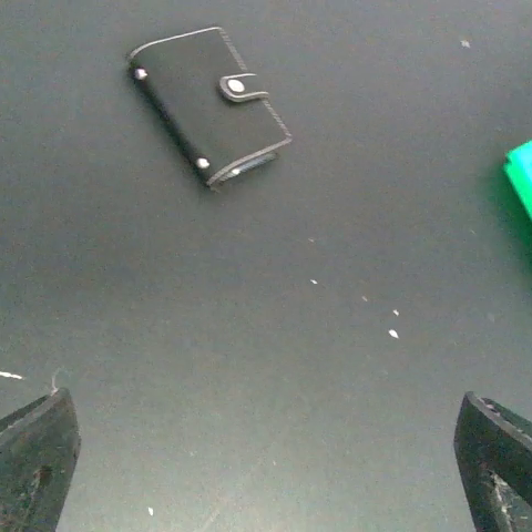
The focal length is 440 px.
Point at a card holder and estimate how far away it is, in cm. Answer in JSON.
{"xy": [213, 104], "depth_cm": 29.8}
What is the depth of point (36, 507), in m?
0.080
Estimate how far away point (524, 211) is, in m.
0.470
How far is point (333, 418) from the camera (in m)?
0.297
